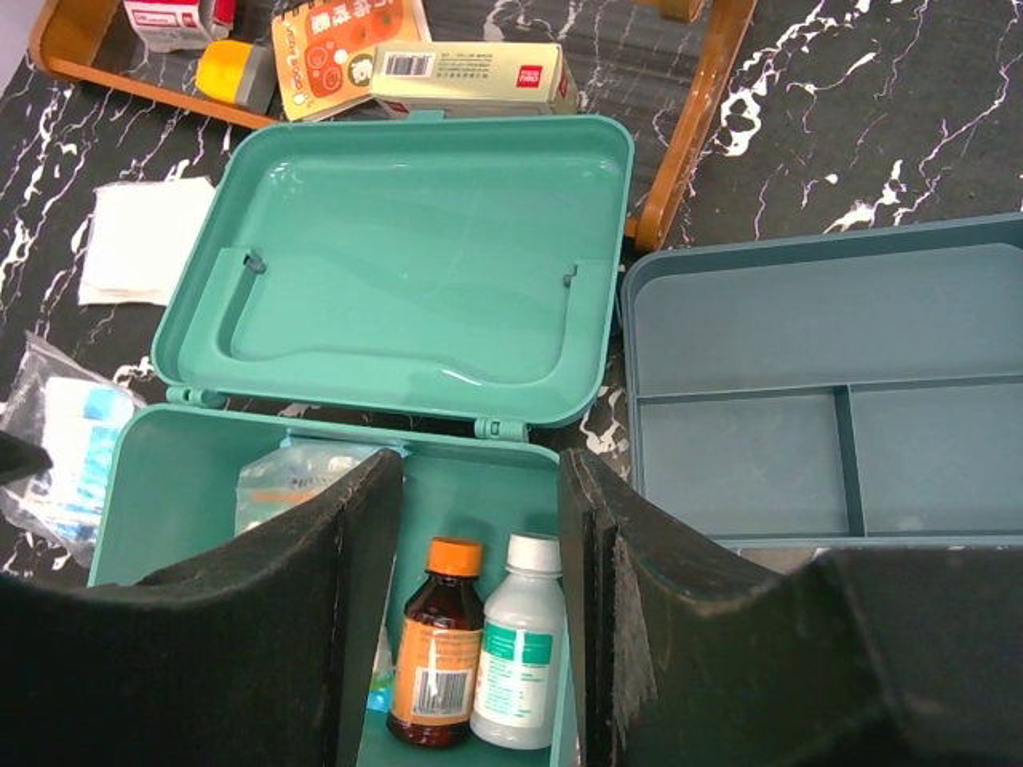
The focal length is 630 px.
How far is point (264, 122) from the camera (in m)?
0.412
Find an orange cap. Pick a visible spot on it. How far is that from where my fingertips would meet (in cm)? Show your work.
Where the fingertips would meet: at (478, 460), depth ~ 14.9 cm
Orange cap: at (456, 558), depth ~ 32.6 cm
Ahead = object depth - fingertip depth = 32.6 - 14.9 = 17.7 cm
Right of the fingertips ~ -2.1 cm
Down from the fingertips ~ 7.1 cm
Total distance = sqrt(ahead**2 + right**2 + down**2) = sqrt(17.7**2 + (-2.1)**2 + 7.1**2) = 19.2 cm
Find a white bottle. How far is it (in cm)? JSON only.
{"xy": [520, 659], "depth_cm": 30.1}
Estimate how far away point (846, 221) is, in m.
0.344
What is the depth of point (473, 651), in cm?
31.6
